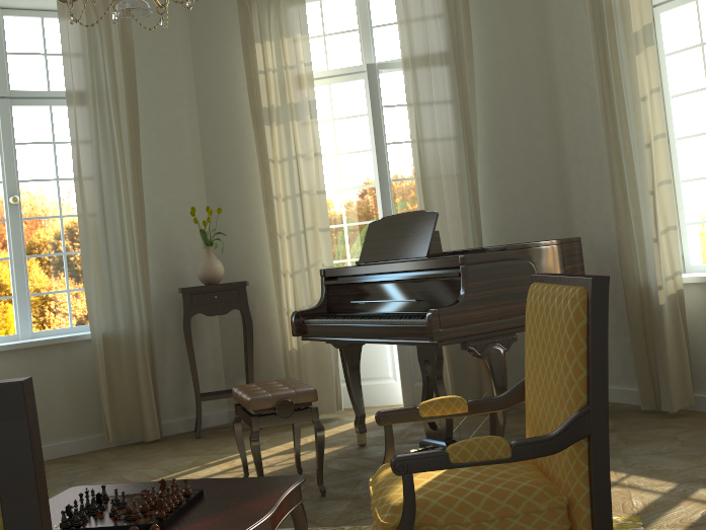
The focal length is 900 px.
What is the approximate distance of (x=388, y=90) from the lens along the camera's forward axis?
6.96 meters

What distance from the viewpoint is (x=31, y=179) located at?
685cm

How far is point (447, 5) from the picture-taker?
662 centimetres

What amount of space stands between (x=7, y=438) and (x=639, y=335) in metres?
5.21

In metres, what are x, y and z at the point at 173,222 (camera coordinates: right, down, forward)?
(-1.42, -0.34, 7.11)

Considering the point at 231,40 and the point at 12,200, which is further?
the point at 231,40

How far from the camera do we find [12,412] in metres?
1.21

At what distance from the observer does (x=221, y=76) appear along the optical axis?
23.6ft

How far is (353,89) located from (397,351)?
2144 mm

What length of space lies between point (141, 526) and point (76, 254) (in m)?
4.76

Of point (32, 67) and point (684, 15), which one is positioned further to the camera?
point (32, 67)

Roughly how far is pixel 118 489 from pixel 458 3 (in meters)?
4.61

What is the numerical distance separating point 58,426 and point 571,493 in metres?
5.04

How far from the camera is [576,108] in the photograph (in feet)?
21.0

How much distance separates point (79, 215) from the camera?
21.5 feet

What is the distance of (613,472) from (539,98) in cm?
307

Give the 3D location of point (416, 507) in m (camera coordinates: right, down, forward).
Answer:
(0.16, 0.62, 2.35)

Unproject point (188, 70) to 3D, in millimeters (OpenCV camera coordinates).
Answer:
(-1334, -1581, 7230)

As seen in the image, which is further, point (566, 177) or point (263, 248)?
point (263, 248)

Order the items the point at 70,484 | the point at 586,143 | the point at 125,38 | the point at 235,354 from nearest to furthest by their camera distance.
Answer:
the point at 70,484 → the point at 586,143 → the point at 125,38 → the point at 235,354

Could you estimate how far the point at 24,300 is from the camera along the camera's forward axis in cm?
677

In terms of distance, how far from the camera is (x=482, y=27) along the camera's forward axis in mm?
6698

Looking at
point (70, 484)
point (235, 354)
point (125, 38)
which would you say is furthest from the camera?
point (235, 354)
